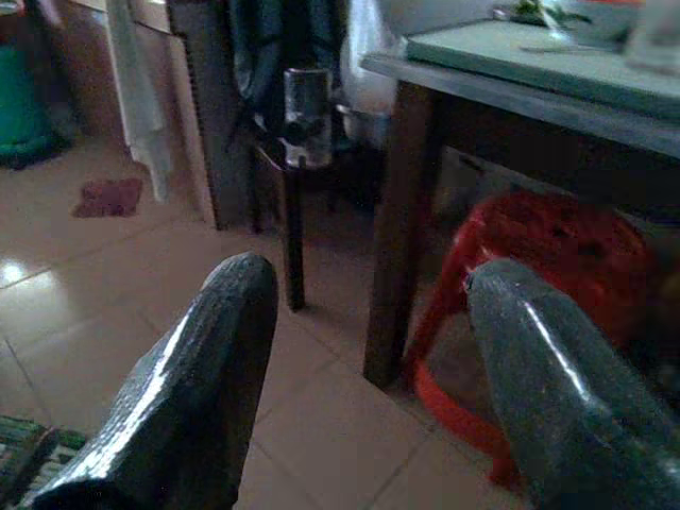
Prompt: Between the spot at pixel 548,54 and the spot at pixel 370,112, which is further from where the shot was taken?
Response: spot at pixel 370,112

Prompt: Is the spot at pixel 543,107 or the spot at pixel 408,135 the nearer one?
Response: spot at pixel 543,107

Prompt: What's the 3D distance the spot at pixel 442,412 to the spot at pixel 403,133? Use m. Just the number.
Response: 0.520

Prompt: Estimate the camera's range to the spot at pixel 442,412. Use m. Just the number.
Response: 0.786

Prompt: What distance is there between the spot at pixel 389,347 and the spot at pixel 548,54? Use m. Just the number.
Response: 0.556

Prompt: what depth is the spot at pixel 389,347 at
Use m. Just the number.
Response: 0.822

